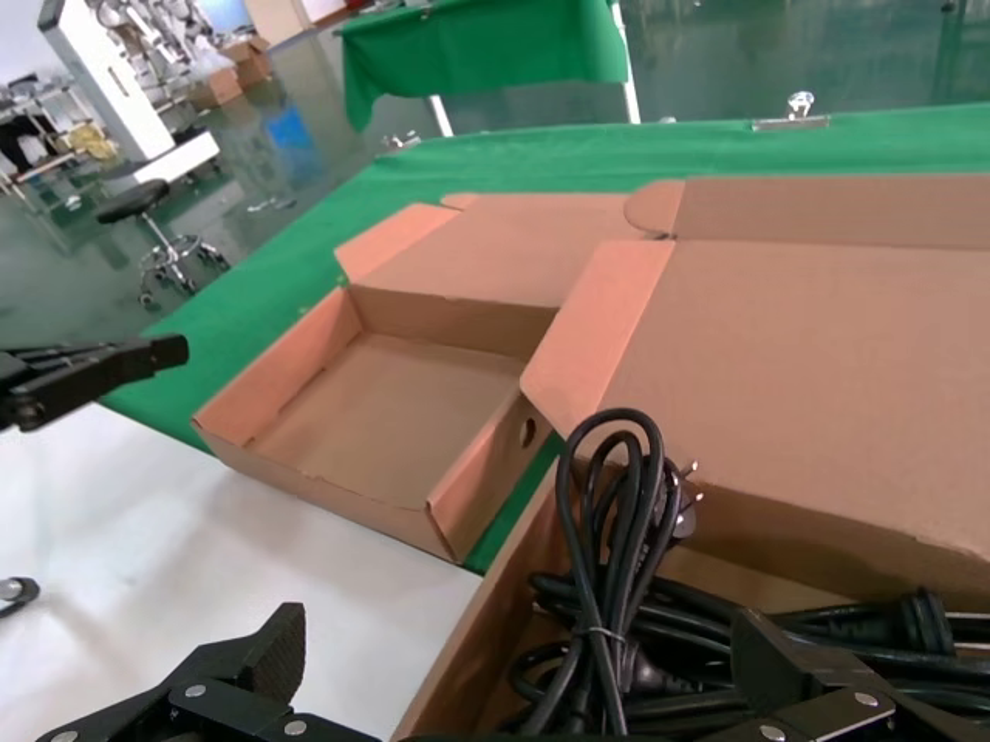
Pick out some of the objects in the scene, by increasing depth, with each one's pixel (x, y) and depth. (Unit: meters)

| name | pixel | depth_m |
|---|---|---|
| open cardboard box | [820, 351] | 0.306 |
| green cloth | [481, 557] | 0.349 |
| open cardboard box | [396, 407] | 0.473 |
| metal binder clip | [800, 104] | 0.644 |
| green cloth | [237, 317] | 0.682 |
| green cloth | [450, 47] | 2.044 |
| black rolling stool | [164, 263] | 2.730 |
| open cardboard box | [249, 54] | 6.021 |

